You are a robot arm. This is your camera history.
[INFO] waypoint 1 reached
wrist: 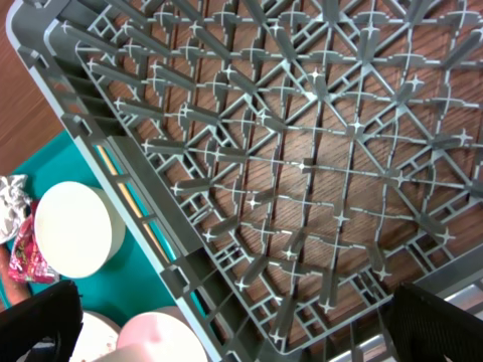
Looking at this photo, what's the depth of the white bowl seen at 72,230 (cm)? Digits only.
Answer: 39.9
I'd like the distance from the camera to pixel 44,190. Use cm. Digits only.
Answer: 46.4
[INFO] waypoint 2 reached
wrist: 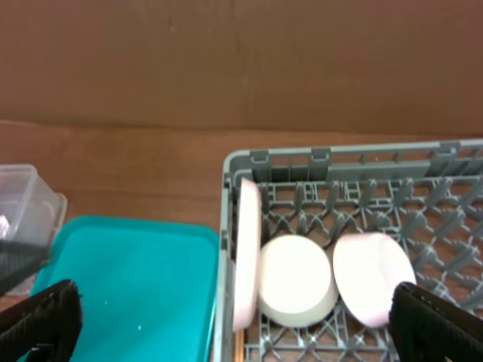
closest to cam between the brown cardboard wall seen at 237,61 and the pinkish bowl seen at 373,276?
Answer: pinkish bowl
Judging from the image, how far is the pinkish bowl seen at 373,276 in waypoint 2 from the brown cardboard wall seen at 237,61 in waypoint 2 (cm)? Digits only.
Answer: 38.8
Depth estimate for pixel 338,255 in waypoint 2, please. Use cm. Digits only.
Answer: 41.4
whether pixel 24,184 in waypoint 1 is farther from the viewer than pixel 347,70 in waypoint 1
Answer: yes
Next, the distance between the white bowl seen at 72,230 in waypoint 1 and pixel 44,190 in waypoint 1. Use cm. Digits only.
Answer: 11.0
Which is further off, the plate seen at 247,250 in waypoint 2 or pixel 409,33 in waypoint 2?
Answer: pixel 409,33 in waypoint 2
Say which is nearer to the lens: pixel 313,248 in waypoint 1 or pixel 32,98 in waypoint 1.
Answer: pixel 313,248 in waypoint 1
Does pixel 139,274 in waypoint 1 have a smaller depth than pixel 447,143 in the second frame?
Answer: yes
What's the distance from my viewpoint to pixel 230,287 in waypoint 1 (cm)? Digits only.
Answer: 37.8
